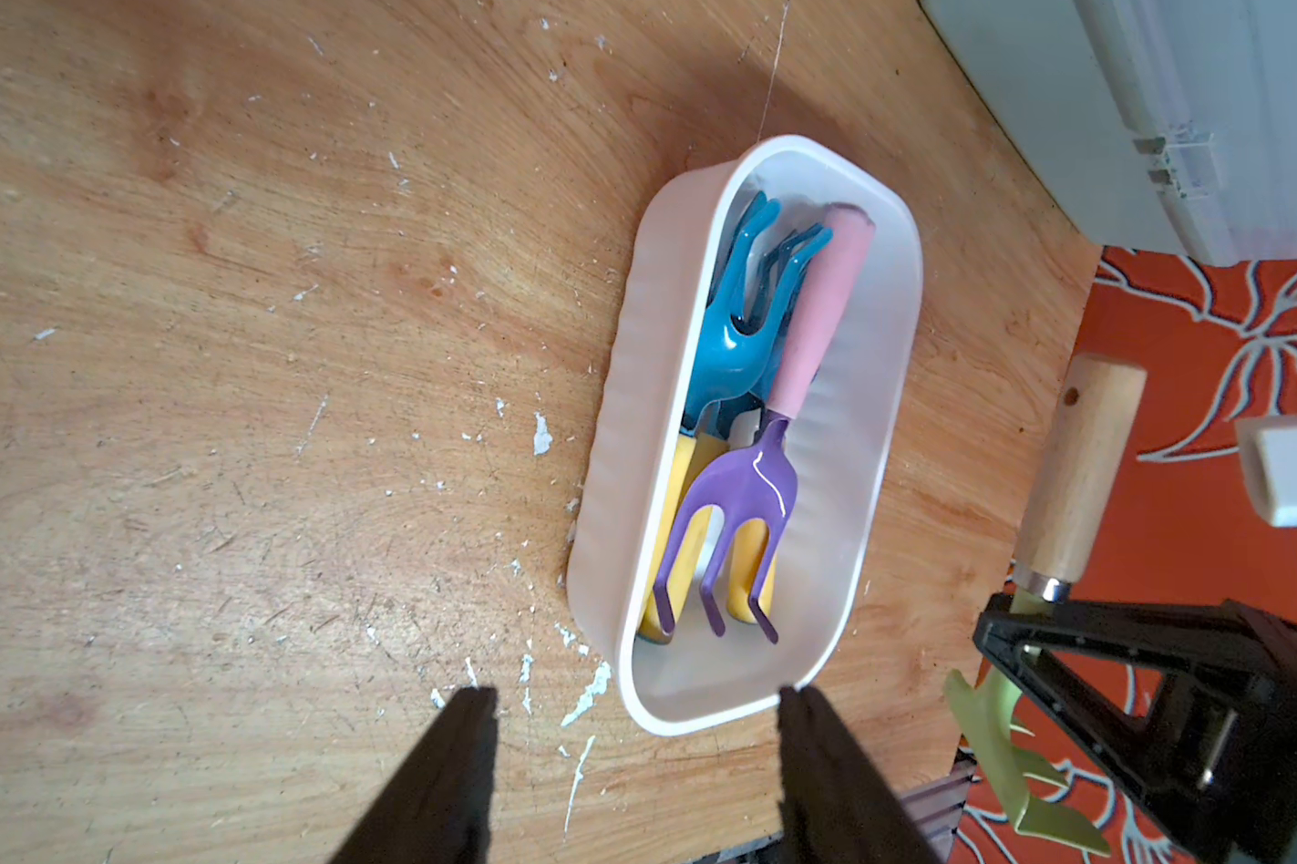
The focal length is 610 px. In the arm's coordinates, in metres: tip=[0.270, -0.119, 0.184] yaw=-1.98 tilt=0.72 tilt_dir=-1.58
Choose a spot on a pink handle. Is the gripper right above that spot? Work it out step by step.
Pink handle: at (835, 269)
Spot straight below the gripper: (339, 435)
Error right in the picture ≈ 0.226 m
Error up in the picture ≈ 0.050 m
Picture right, in the arm's axes = (cos(yaw), sin(yaw)) = (cos(-1.98), sin(-1.98)) = (-0.398, -0.917)
Picture up, in the arm's axes = (-sin(yaw), cos(yaw)) = (0.917, -0.398)
Move = error right * picture right + error up * picture up = 0.226 * (-0.398, -0.917) + 0.050 * (0.917, -0.398) = (-0.044, -0.227) m
Target = tip + move = (0.270, -0.119) + (-0.044, -0.227) = (0.226, -0.346) m
Distance to move = sqrt((-0.044)^2 + (-0.227)^2) = 0.231 m
Lined up (within 0.02 m)? 0.231 >= 0.02, so no
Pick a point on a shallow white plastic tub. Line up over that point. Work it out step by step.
Shallow white plastic tub: at (707, 679)
Spot straight below the gripper: (339, 435)
Error right in the picture ≈ 0.144 m
Error up in the picture ≈ -0.135 m
Picture right, in the arm's axes = (cos(yaw), sin(yaw)) = (cos(-1.98), sin(-1.98)) = (-0.398, -0.917)
Picture up, in the arm's axes = (-sin(yaw), cos(yaw)) = (0.917, -0.398)
Move = error right * picture right + error up * picture up = 0.144 * (-0.398, -0.917) + (-0.135) * (0.917, -0.398) = (-0.181, -0.078) m
Target = tip + move = (0.270, -0.119) + (-0.181, -0.078) = (0.089, -0.197) m
Distance to move = sqrt((-0.181)^2 + (-0.078)^2) = 0.197 m
Lined up to begin with (within 0.02 m)? 0.197 >= 0.02, so no
